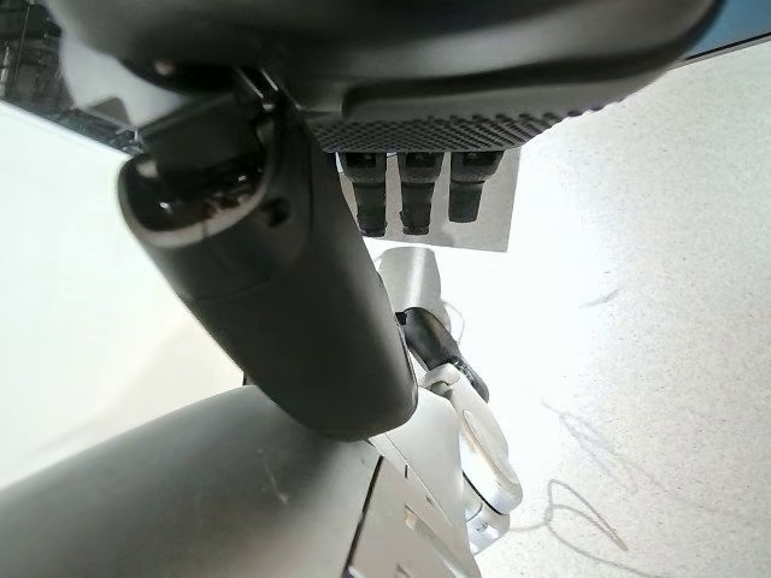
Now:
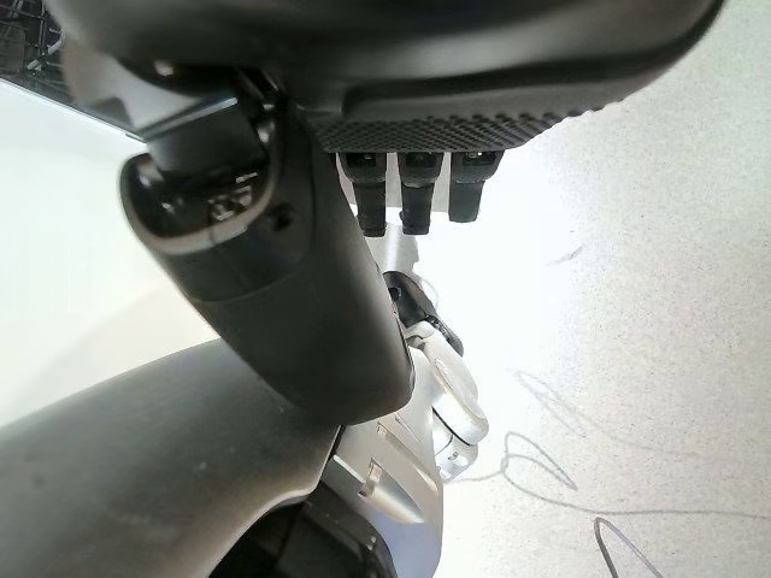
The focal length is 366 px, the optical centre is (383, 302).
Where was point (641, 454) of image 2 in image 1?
[689, 522]
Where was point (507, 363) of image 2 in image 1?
[537, 411]
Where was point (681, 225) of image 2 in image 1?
[728, 269]
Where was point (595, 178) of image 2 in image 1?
[631, 218]
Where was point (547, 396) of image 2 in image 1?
[581, 451]
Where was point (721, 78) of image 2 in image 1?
[764, 118]
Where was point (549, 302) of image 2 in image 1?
[583, 347]
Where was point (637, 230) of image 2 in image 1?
[679, 273]
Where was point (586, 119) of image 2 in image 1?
[619, 155]
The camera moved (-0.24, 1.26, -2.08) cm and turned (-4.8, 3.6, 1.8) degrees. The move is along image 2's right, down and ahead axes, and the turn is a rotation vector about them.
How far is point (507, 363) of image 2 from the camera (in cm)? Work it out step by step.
Match in image 1: (537, 411)
Lens distortion: small
With the camera's turn undone = (537, 411) rotated by (4.8, -3.6, -1.8) degrees = (511, 372)
Parallax in y = 372 - 363 = 9 px, too small to triangulate
Depth ≈ 66.3 cm
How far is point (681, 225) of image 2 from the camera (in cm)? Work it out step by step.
Match in image 1: (728, 269)
Lens distortion: small
With the camera's turn undone = (728, 269) rotated by (4.8, -3.6, -1.8) degrees = (689, 230)
Parallax in x = 689 - 681 = 8 px, too small to triangulate
Depth ≈ 60.0 cm
